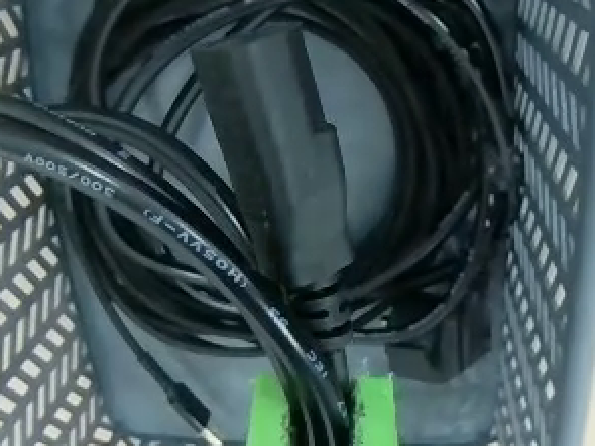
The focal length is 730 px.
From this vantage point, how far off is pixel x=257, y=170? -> about 12.2 centimetres
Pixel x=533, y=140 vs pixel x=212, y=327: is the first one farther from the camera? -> no
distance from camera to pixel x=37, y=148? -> about 13.1 centimetres
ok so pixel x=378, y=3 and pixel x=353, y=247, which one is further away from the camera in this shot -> pixel x=353, y=247
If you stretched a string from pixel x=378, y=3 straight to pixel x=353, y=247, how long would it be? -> about 11.0 centimetres
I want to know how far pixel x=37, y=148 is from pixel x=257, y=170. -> about 4.3 centimetres
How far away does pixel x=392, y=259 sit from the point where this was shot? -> about 28.5 centimetres
